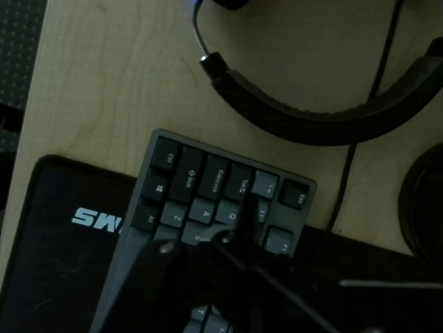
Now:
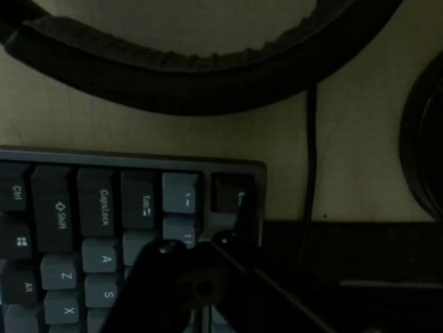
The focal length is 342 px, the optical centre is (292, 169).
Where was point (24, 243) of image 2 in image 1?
[160, 190]
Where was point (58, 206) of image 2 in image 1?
[191, 172]
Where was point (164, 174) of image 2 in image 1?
[257, 170]
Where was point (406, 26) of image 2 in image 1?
[419, 124]
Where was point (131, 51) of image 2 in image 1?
[265, 96]
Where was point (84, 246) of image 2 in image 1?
[195, 201]
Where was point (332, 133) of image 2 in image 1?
[358, 176]
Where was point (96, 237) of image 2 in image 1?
[204, 198]
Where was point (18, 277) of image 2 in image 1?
[147, 210]
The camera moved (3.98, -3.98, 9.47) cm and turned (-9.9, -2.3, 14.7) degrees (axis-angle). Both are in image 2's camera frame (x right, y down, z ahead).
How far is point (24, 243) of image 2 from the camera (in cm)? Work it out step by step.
Match in image 1: (160, 190)
Lens distortion: small
With the camera's turn undone = (160, 190) rotated by (9.9, 2.3, -14.7) degrees = (178, 162)
Parallax in x = 178 - 24 = 154 px
Pixels from centre = 178 - 292 = -114 px
Depth = (focal length * move right - pixels from centre * move ahead) / parallax = (342 * 3.98 - (-114) * 9.47) / 154 = (1361.16 - (-1079.58)) / 154 = 2440.74 / 154 = 15.8 cm
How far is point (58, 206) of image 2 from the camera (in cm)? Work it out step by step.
Match in image 1: (191, 172)
Lens distortion: small
With the camera's turn undone = (191, 172) rotated by (9.9, 2.3, -14.7) degrees = (201, 137)
Parallax in x = 201 - 58 = 143 px
Pixels from centre = 201 - 292 = -91 px
Depth = (focal length * move right - pixels from centre * move ahead) / parallax = (342 * 3.98 - (-91) * 9.47) / 143 = (1361.16 - (-861.77)) / 143 = 2222.93 / 143 = 15.5 cm
